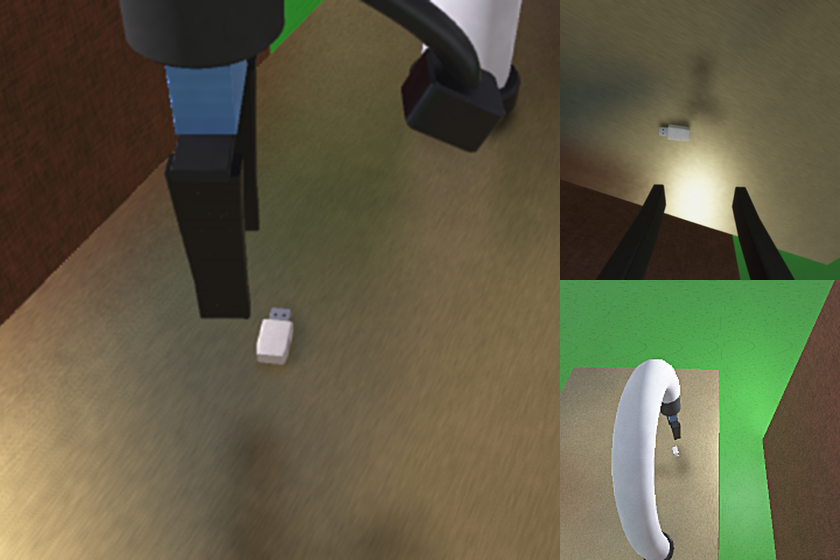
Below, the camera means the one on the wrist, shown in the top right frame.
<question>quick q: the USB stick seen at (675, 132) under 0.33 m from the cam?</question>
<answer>Yes</answer>
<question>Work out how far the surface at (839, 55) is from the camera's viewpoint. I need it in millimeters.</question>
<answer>151</answer>
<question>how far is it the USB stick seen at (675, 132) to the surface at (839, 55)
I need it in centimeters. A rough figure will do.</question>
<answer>20</answer>
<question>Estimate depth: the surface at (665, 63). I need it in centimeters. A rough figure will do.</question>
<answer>16</answer>
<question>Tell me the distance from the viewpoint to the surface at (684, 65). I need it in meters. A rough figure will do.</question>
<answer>0.16</answer>
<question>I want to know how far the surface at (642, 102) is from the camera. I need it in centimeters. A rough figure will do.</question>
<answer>18</answer>
